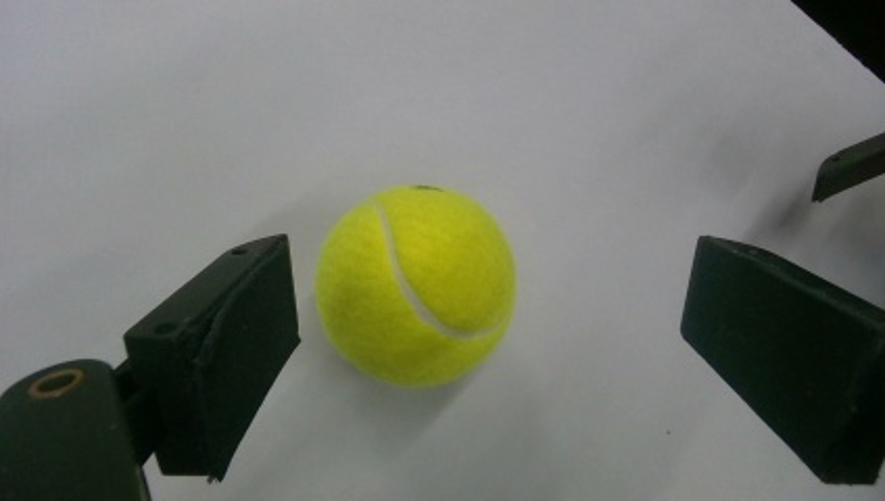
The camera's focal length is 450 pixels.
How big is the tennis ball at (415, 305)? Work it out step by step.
Real span ≈ 6.1 cm
Endpoints: (415, 186), (415, 385)
Apparent span = 385 - 186 = 199 px
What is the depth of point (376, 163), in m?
0.20
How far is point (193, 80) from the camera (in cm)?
19.3
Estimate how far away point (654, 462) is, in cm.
19.1
